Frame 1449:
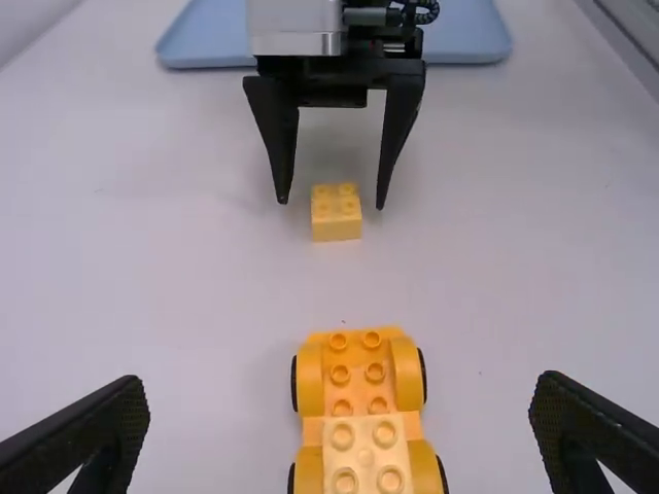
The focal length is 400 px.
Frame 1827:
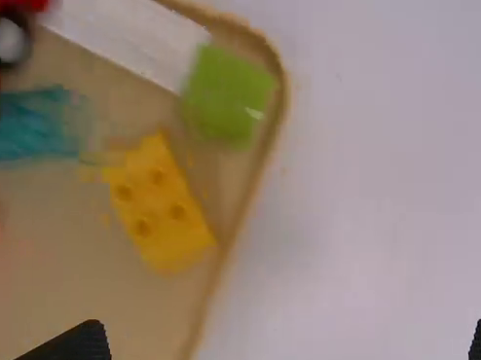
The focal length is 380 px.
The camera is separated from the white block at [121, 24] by 16.5 cm.
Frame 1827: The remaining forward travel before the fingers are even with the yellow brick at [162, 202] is 7.6 cm.
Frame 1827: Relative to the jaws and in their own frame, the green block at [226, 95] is 2.7 cm left, 4.3 cm up and 9.2 cm forward.
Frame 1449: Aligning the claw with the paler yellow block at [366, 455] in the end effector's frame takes 1.0 cm right and 6.1 cm down.
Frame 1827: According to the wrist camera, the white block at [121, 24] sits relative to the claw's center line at 7.0 cm up.
